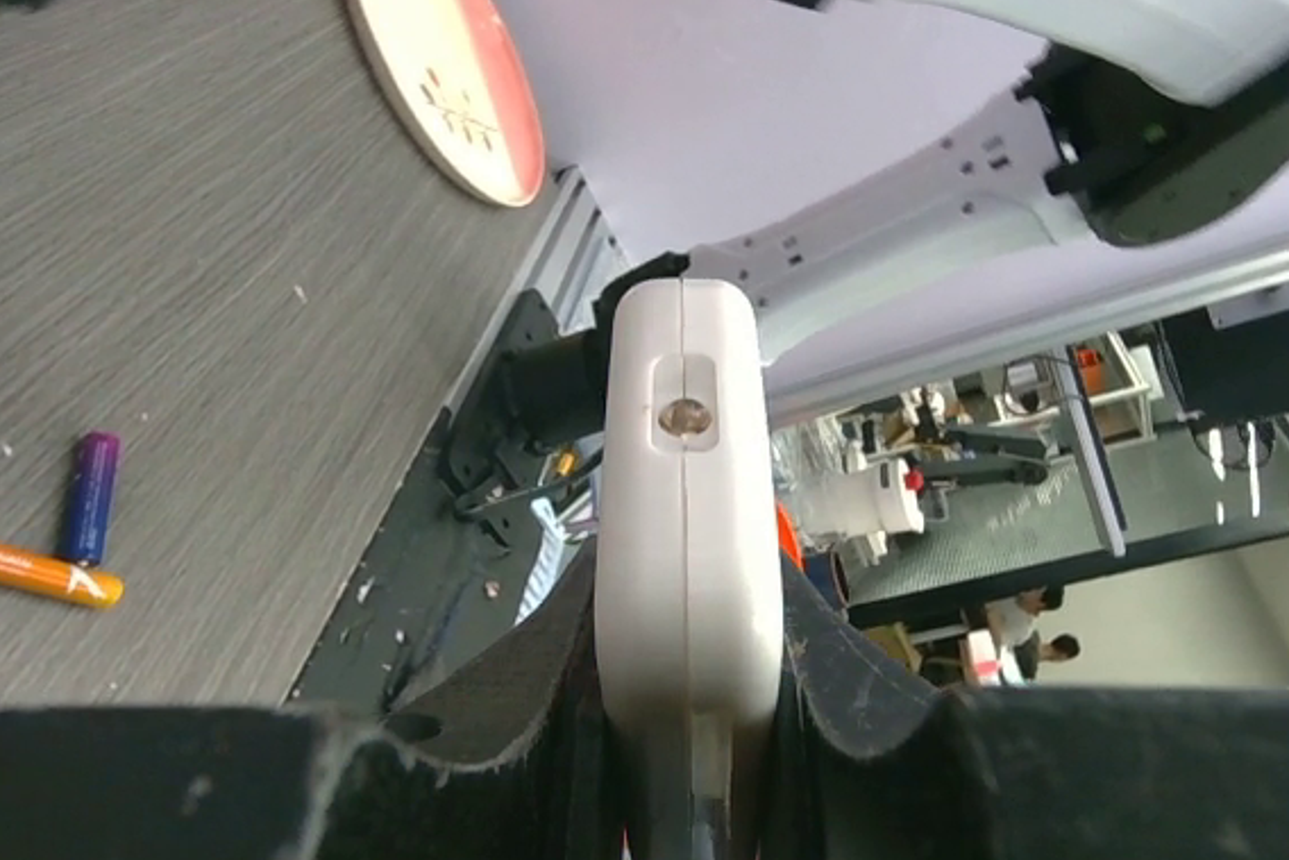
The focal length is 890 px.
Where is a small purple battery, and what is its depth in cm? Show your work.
Position in the image: (98, 452)
Edge pixels: (79, 563), (102, 433)
Size in the image = √((102 − 79)² + (563 − 433)²) = 132 px
Actual size ≈ 4.3 cm
Distance from the camera = focal length × actual size / size in the image = 890 × 4.3 / 132 = 29.0 cm
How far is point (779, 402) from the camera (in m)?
0.90
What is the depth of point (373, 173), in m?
0.48
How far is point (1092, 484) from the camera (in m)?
1.03
